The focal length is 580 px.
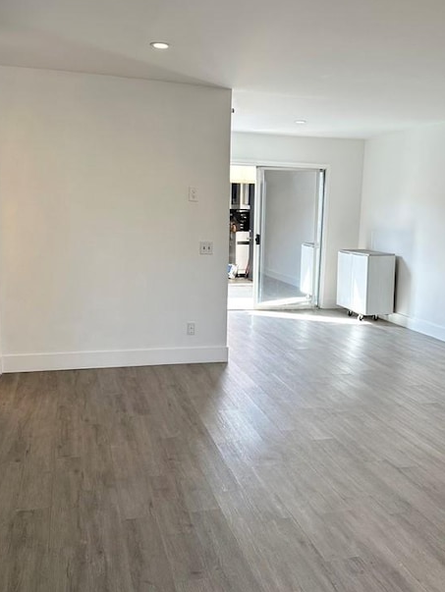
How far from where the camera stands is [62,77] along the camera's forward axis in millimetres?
4655

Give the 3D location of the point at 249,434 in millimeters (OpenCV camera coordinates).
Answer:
(169, 874, 3646)

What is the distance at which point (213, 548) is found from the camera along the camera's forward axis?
2.42 metres

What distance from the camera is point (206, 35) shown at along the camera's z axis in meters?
3.47

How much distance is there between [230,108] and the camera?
5.02m

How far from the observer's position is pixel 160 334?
515cm

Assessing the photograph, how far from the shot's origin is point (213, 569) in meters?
2.28

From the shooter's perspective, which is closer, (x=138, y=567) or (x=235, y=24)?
(x=138, y=567)

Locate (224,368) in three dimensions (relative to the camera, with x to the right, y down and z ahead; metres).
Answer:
(0.02, 0.64, 5.11)

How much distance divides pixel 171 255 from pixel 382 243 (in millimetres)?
3642

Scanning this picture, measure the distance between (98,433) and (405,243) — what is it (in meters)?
4.83

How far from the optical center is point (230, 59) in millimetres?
3967

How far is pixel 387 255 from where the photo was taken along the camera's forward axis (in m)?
7.19

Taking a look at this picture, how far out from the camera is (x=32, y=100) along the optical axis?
4639 mm

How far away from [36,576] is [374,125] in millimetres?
5900

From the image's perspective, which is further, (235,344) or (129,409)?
(235,344)

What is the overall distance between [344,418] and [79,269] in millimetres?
2482

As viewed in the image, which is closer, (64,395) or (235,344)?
(64,395)

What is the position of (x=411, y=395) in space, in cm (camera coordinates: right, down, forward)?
(148, 78, 446)

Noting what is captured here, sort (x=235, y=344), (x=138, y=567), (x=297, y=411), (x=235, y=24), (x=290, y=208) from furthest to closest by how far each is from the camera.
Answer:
(x=290, y=208), (x=235, y=344), (x=297, y=411), (x=235, y=24), (x=138, y=567)

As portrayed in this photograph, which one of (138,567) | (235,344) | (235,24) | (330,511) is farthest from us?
(235,344)

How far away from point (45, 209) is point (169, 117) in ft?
4.19

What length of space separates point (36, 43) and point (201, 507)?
303 centimetres
